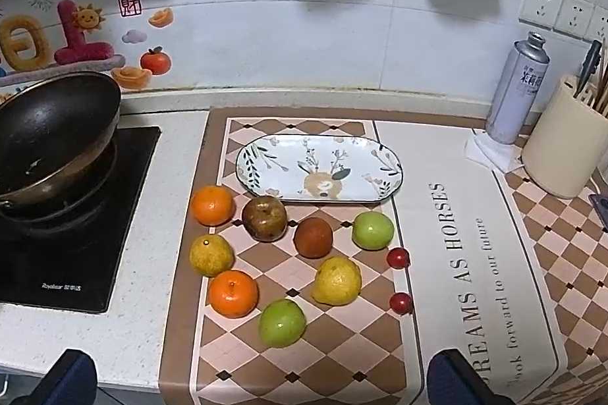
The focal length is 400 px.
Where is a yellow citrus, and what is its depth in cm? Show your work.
Location: (336, 281)
Edge pixels: (331, 306), (346, 256)
Apparent span = sqrt((346 - 331)**2 + (306 - 256)**2) = 52 px
Real span ~ 6.8 cm
Distance from the camera = focal length * real span / apparent span = 400 * 6.8 / 52 = 52.3 cm
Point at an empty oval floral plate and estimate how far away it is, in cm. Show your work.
Location: (267, 172)
Edge pixels: (236, 169), (402, 167)
Apparent span = sqrt((402 - 236)**2 + (169 - 167)**2) = 166 px
Real span ~ 28.4 cm
Distance from the camera = focal length * real span / apparent span = 400 * 28.4 / 166 = 68.4 cm
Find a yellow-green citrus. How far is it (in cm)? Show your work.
Location: (211, 255)
Edge pixels: (190, 265), (230, 245)
Apparent span = sqrt((230 - 190)**2 + (265 - 245)**2) = 45 px
Real span ~ 6.0 cm
Distance from the camera = focal length * real span / apparent span = 400 * 6.0 / 45 = 53.3 cm
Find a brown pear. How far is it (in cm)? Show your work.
Location: (264, 218)
Edge pixels: (241, 219), (288, 219)
Apparent span = 288 - 241 = 47 px
Real span ~ 6.7 cm
Distance from the camera = focal length * real span / apparent span = 400 * 6.7 / 47 = 57.0 cm
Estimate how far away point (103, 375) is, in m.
0.480
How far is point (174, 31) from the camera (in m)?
0.680
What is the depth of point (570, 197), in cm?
62.9
